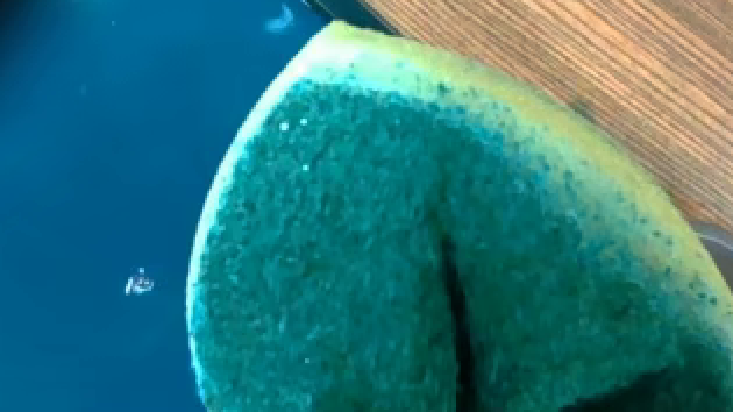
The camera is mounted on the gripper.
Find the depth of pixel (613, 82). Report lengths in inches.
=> around 9.4 inches
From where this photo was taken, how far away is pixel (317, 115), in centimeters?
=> around 7.5 centimeters
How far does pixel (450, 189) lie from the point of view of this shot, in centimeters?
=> around 7.4 centimeters
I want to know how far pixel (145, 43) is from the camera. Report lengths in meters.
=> around 0.227 meters
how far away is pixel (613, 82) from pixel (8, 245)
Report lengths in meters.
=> around 0.194 meters
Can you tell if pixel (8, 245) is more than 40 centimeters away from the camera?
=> no
